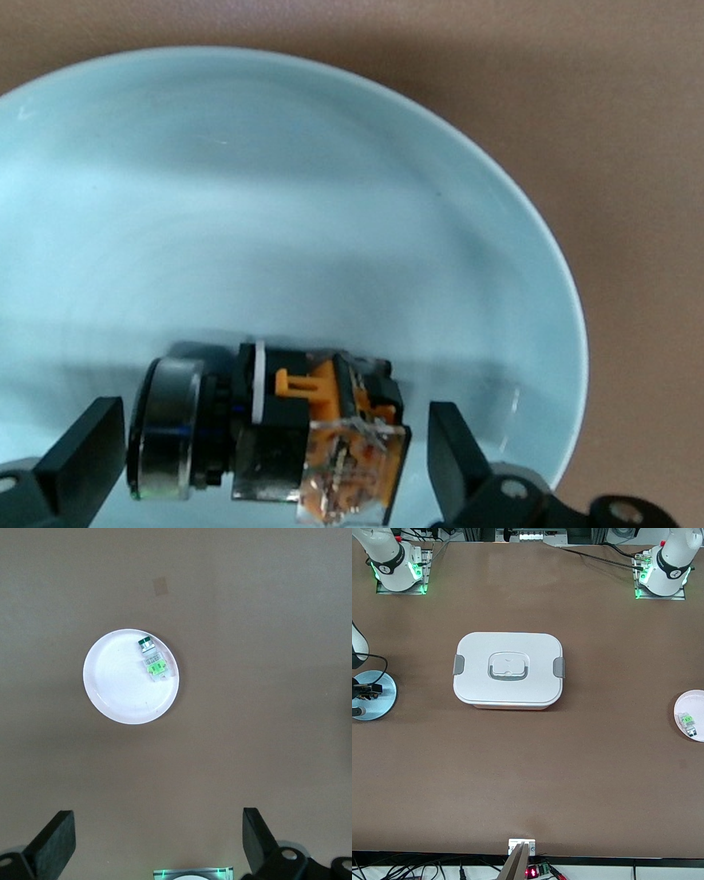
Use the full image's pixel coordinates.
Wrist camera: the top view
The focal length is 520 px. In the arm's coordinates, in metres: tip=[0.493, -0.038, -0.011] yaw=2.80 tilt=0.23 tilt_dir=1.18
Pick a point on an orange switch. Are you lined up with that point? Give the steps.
Orange switch: at (272, 437)
Spot straight below the gripper: (280, 413)
Gap right in the image ≈ 0.001 m
Gap up in the image ≈ 0.023 m (as if seen from straight overhead; perspective puts the point's pixel below the landing spot)
Image right, in the arm's axes = (cos(yaw), sin(yaw)) = (cos(2.80), sin(2.80)) = (-0.942, 0.335)
Image up, in the arm's axes = (-sin(yaw), cos(yaw)) = (-0.335, -0.942)
Move = gap right × image right + gap up × image up = 0.001 × (-0.942, 0.335) + 0.023 × (-0.335, -0.942) = (-0.009, -0.021) m
Target = tip + move = (0.493, -0.038) + (-0.009, -0.021) = (0.484, -0.059) m
Length of the move = √((-0.009)² + (-0.021)²) = 0.023 m
Lined up (within 0.02 m)? 0.023 ≥ 0.02, so no
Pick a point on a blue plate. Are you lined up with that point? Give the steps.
Blue plate: at (45, 236)
Spot straight below the gripper: (280, 413)
Gap right in the image ≈ -0.059 m
Gap up in the image ≈ 0.063 m
Image right, in the arm's axes = (cos(yaw), sin(yaw)) = (cos(2.80), sin(2.80)) = (-0.942, 0.335)
Image up, in the arm's axes = (-sin(yaw), cos(yaw)) = (-0.335, -0.942)
Move = gap right × image right + gap up × image up = -0.059 × (-0.942, 0.335) + 0.063 × (-0.335, -0.942) = (0.034, -0.079) m
Target = tip + move = (0.493, -0.038) + (0.034, -0.079) = (0.527, -0.117) m
Length of the move = √(0.034² + (-0.079)²) = 0.086 m
Lined up (within 0.02 m)? 0.086 ≥ 0.02, so no
